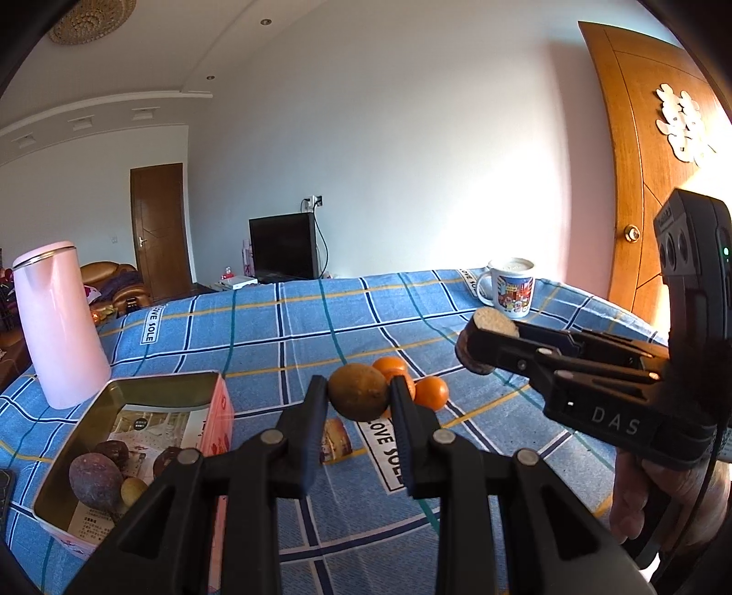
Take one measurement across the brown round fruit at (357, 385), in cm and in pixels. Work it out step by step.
True span: about 2.4 cm
Edges: (357, 363), (357, 420)
Span in pixels = 420 - 363 = 57 px
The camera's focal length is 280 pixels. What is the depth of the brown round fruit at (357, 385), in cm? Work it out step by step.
Distance from the camera = focal length * true span / span in pixels = 280 * 2.4 / 57 = 11.8 cm
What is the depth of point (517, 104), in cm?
80.5
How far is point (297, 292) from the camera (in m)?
0.475
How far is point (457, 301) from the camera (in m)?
0.512
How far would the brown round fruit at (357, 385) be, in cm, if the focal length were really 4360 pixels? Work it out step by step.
Distance from the camera = focal length * true span / span in pixels = 4360 * 2.4 / 57 = 183.6 cm
